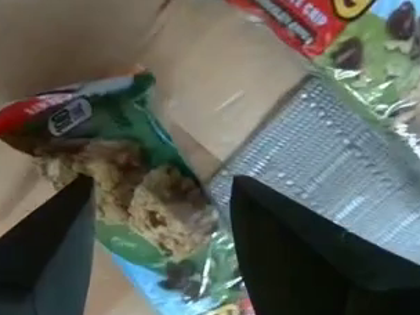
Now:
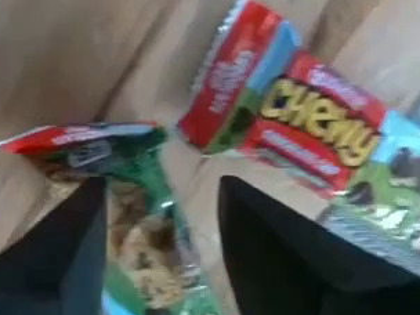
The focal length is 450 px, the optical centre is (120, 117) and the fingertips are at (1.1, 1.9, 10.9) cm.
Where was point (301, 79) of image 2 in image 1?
out of view
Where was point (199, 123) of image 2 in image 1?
out of view
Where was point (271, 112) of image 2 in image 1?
out of view
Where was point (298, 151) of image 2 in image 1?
out of view
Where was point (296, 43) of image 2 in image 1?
out of view
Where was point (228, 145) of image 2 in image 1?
out of view
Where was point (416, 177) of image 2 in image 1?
[413, 41]
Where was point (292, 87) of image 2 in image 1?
out of view
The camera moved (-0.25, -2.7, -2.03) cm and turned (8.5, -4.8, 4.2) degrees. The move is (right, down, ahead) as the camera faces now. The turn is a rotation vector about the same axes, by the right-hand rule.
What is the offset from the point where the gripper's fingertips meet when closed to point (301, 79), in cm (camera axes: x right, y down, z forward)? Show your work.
Match in image 1: out of view, so can't triangulate
Depth by eye ≈ 12.4 cm
Right of the camera = (x - centre x) × depth / focal length = (301 - 120) × 12.4 / 450 = 5.0 cm
Down from the camera = (y - centre y) × depth / focal length = (79 - 117) × 12.4 / 450 = -1.0 cm
Offset = (right, down, depth) - fingertips = (5.0, -1.0, 12.4) - (1.1, 1.9, 10.9) = (3.9, -2.9, 1.5) cm
Would closing now pinch that exact spot? no
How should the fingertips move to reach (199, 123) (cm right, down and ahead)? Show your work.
Match in image 1: out of view, so can't triangulate
Depth by eye ≈ 12.6 cm
Right of the camera = (x - centre x) × depth / focal length = (199 - 120) × 12.6 / 450 = 2.2 cm
Down from the camera = (y - centre y) × depth / focal length = (123 - 117) × 12.6 / 450 = 0.2 cm
Offset = (right, down, depth) - fingertips = (2.2, 0.2, 12.6) - (1.1, 1.9, 10.9) = (1.1, -1.7, 1.7) cm
Would closing now pinch that exact spot? no
